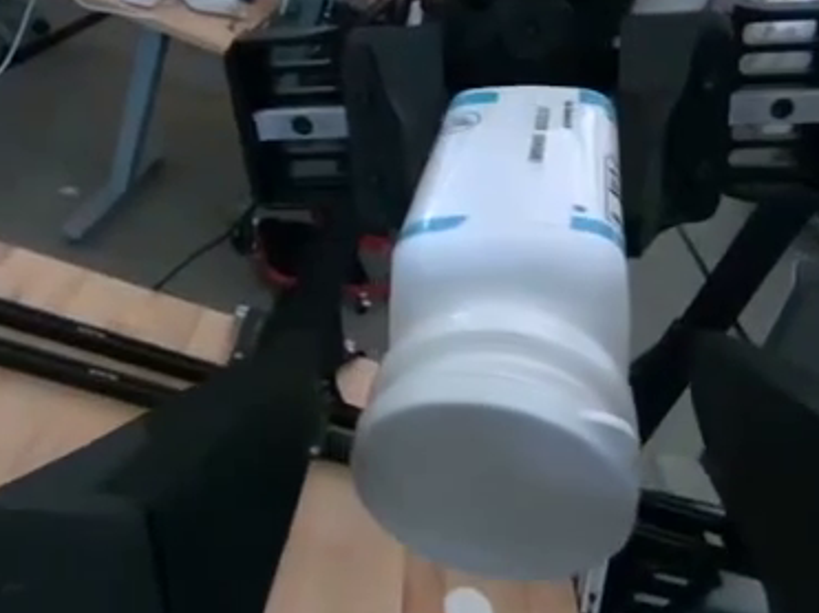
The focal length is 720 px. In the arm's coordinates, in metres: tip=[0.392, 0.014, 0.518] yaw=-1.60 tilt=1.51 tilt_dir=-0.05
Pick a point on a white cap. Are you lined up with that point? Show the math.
White cap: pixel (500, 435)
Where the gripper would land if lowered straight down: (514, 366)
Error right in the image ≈ -0.004 m
Error up in the image ≈ -0.019 m
Image right, in the arm's axes = (cos(yaw), sin(yaw)) = (cos(-1.60), sin(-1.60)) = (-0.029, -1.000)
Image up, in the arm's axes = (-sin(yaw), cos(yaw)) = (1.000, -0.029)
Move = error right * image right + error up * image up = -0.004 * (-0.029, -1.000) + (-0.019) * (1.000, -0.029) = (-0.019, 0.005) m
Goal = tip + move = (0.392, 0.014) + (-0.019, 0.005) = (0.373, 0.019) m
Length of the move = sqrt((-0.019)^2 + 0.005^2) = 0.01965 m
Lined up (within 0.02 m)? 0.01965 < 0.02, so yes
